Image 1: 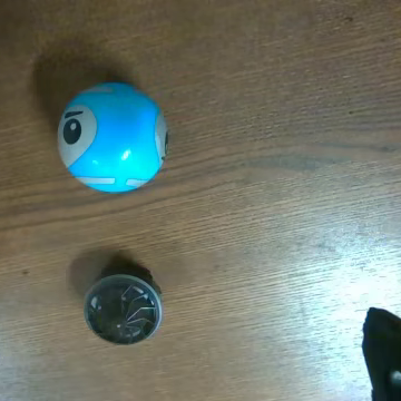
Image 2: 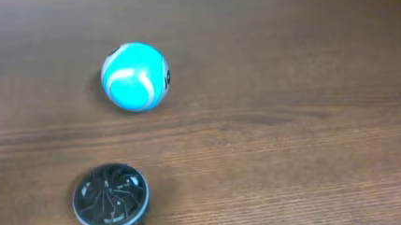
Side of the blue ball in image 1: left.
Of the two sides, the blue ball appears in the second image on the left.
